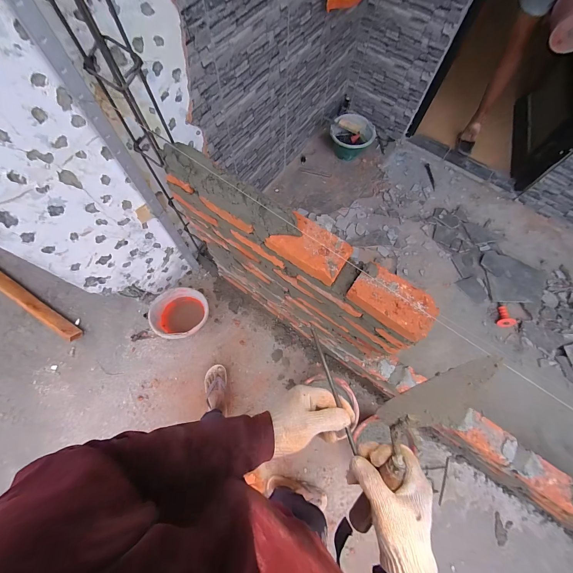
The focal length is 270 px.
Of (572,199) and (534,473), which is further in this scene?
(572,199)

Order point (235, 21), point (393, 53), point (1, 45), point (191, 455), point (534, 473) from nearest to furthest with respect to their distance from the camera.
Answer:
point (191, 455) → point (1, 45) → point (235, 21) → point (534, 473) → point (393, 53)

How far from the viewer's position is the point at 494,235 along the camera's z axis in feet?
5.03

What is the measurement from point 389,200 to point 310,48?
857mm

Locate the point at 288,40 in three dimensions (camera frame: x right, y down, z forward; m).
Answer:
(0.008, -0.967, 1.051)

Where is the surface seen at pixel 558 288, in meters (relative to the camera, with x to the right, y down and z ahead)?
(1.454, 0.009, 1.428)

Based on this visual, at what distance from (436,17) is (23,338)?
97.17 inches

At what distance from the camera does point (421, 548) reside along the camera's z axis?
298mm

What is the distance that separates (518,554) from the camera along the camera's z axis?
106.5 centimetres

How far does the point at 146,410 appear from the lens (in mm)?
1221

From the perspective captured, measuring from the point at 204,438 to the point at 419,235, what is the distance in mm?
1569

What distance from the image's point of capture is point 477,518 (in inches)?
43.09

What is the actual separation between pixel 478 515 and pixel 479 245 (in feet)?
4.20

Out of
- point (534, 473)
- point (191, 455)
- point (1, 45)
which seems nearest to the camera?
point (191, 455)

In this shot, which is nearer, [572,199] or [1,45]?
[1,45]

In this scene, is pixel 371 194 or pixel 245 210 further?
pixel 371 194

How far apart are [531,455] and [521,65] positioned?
2.16 m

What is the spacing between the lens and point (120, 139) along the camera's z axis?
745 mm

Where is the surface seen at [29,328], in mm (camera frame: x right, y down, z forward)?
(-1285, 211, 1338)

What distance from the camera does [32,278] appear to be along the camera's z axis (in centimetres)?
138.3

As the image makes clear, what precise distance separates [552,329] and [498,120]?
1210 millimetres

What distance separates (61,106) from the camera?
60.3 cm

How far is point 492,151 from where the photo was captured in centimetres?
161.8
